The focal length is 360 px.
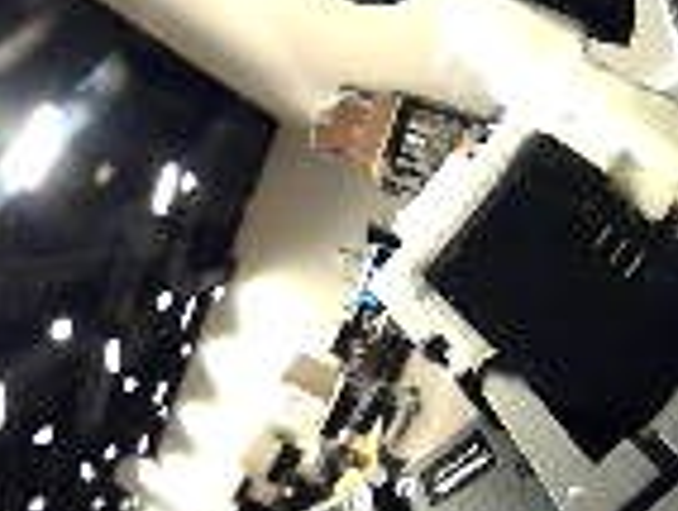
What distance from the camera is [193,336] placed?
6.12 meters

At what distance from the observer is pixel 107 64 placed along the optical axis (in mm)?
2540

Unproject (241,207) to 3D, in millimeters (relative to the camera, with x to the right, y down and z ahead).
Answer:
(-1632, -761, 5940)

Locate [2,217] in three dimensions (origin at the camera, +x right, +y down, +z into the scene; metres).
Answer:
(-2.752, -0.139, 2.258)

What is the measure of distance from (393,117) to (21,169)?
2.65 metres

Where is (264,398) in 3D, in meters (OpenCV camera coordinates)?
(-1.128, 2.345, 5.798)

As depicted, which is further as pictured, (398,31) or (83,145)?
(83,145)

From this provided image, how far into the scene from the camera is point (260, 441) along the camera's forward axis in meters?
5.53

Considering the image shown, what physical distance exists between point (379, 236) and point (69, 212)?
12.651ft

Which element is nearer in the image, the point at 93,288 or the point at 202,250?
the point at 93,288

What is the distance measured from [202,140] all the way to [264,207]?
192.6cm

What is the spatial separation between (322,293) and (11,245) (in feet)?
13.63

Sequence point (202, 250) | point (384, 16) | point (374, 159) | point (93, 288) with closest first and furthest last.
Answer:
point (384, 16) < point (374, 159) < point (93, 288) < point (202, 250)

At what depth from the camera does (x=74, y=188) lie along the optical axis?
2.85 m

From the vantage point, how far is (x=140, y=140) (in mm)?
3357

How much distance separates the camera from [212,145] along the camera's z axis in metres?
4.54

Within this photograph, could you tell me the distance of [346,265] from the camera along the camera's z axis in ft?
18.22

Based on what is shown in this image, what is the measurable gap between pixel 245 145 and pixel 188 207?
4.575ft

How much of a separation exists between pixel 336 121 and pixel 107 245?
3.00 metres

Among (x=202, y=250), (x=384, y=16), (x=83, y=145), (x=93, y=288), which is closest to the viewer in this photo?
(x=384, y=16)

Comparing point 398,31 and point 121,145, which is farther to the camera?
point 121,145

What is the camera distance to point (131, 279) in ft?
13.64

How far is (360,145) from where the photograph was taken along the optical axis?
214.2 cm
